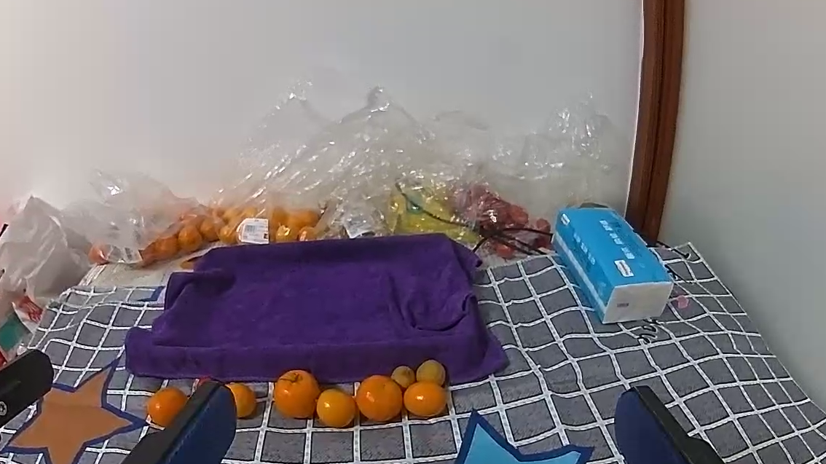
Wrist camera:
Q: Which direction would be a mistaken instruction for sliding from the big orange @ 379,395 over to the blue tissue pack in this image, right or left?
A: Left.
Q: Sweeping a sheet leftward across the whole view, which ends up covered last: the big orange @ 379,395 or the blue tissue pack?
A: The big orange.
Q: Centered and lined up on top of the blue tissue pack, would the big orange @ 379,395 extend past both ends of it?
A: No.
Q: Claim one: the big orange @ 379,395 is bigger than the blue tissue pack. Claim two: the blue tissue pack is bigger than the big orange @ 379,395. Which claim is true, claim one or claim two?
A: Claim two.
